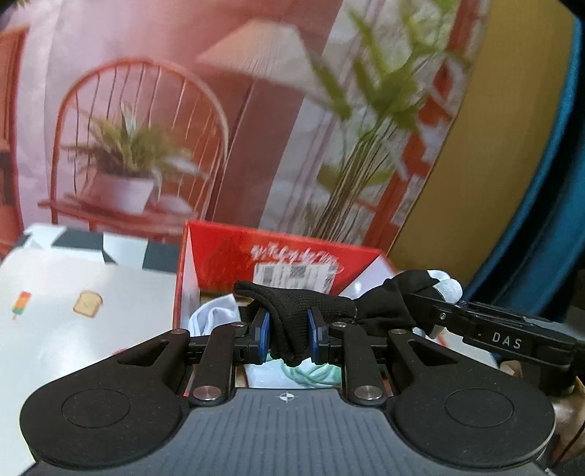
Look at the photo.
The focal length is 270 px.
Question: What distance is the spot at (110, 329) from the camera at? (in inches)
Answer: ~11.4in

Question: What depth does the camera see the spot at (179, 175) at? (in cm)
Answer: ~52.9cm

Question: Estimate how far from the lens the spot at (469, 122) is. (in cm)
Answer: ~50.7cm

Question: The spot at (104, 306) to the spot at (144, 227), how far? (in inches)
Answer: ~12.2in

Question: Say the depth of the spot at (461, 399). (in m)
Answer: ~0.050m

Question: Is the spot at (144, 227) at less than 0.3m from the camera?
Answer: no

